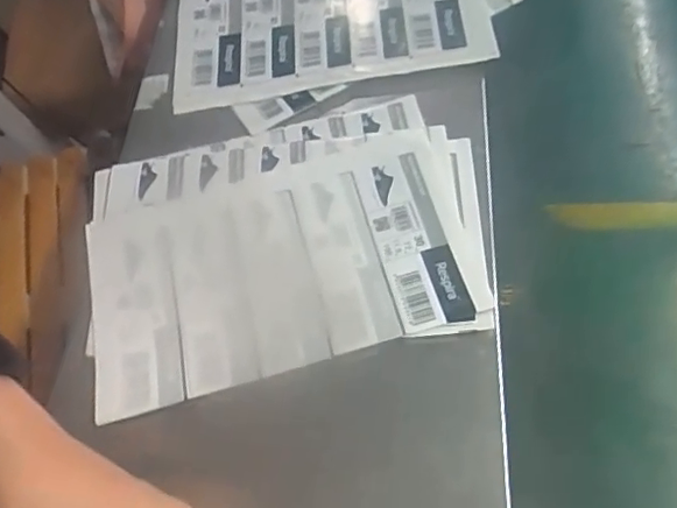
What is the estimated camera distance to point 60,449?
26.7 cm

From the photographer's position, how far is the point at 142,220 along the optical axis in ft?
1.46

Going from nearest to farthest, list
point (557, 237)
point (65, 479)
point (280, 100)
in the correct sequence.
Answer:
point (65, 479)
point (557, 237)
point (280, 100)

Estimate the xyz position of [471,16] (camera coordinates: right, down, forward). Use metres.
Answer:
(0.099, -0.177, 0.486)

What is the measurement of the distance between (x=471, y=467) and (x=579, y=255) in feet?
0.53

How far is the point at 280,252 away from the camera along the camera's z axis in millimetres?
421

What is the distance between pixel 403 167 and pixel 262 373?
0.533ft

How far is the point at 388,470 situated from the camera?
34.7cm

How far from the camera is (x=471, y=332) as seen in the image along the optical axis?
0.38m

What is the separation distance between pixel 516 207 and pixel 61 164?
1.746 ft

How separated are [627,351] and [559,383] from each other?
0.04m

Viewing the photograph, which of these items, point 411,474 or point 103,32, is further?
point 103,32

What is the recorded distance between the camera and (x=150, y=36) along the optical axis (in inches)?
27.78

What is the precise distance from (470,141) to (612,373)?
6.96 inches

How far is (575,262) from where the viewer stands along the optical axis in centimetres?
41.7

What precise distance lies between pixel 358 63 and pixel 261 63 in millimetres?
77

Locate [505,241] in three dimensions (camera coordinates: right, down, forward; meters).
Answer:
(0.110, -0.008, 0.428)

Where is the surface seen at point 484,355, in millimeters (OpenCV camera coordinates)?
(84, 59, 374)

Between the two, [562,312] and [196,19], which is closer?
[562,312]

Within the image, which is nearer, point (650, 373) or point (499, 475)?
point (499, 475)

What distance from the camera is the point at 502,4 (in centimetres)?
50.4

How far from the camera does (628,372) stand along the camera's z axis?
377 mm

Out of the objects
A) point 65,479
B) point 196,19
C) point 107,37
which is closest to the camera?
point 65,479
